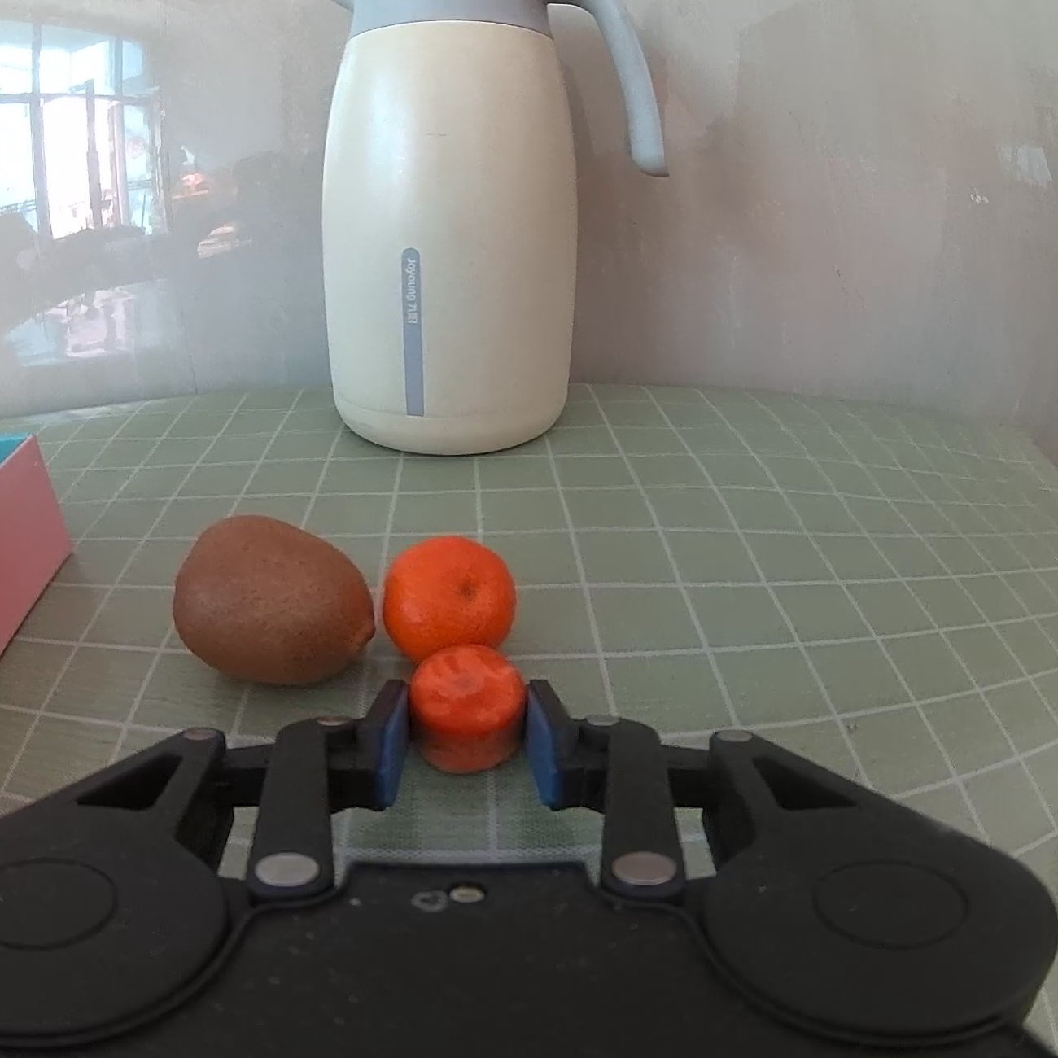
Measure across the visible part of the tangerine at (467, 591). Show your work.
Actual size ≈ 3.8 cm
Edge pixels: (383, 608), (514, 583)
Apparent size = √((514 − 383)² + (608 − 583)²) = 133 px
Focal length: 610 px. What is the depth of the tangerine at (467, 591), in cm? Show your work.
Distance from the camera = focal length × actual size / apparent size = 610 × 3.8 / 133 = 17.4 cm
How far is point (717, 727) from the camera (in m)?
0.16
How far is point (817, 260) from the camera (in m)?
0.34
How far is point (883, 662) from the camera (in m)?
0.18
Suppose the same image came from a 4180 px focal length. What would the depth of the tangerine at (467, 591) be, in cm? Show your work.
Distance from the camera = focal length × actual size / apparent size = 4180 × 3.8 / 133 = 119.4 cm
